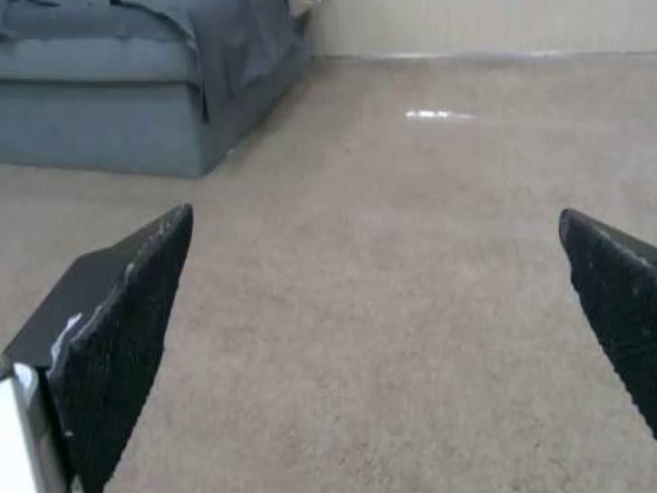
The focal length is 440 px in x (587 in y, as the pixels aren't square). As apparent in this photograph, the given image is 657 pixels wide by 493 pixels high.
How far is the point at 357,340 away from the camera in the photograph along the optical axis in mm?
559

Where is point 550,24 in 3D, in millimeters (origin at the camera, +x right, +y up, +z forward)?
(641, 481, 1257)

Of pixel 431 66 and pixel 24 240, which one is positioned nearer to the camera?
pixel 24 240

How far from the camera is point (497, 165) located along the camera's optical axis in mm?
861

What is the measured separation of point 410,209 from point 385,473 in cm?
41.9

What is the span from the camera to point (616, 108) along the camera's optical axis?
1.00 meters

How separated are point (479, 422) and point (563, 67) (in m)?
1.03

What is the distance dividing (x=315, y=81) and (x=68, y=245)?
2.484ft

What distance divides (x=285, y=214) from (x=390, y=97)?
19.47 inches

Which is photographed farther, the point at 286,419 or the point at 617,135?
the point at 617,135

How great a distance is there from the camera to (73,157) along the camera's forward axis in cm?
99.1

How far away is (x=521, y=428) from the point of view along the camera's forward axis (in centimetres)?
45.3

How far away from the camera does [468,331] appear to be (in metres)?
0.56

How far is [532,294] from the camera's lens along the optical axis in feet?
1.96

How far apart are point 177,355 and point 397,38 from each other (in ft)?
3.56

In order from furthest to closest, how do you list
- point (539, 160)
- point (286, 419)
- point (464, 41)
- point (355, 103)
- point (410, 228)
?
point (464, 41), point (355, 103), point (539, 160), point (410, 228), point (286, 419)

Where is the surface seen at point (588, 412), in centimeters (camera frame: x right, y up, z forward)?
(26.7, -12.8, 46.0)

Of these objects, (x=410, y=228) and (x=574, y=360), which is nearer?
(x=574, y=360)

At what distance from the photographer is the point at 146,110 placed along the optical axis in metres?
0.89

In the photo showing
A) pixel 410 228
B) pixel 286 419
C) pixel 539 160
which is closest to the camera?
pixel 286 419

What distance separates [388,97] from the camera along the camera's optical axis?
1158mm

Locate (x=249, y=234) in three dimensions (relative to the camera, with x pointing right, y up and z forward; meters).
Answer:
(-0.137, 0.016, 0.766)

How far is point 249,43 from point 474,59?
723 millimetres
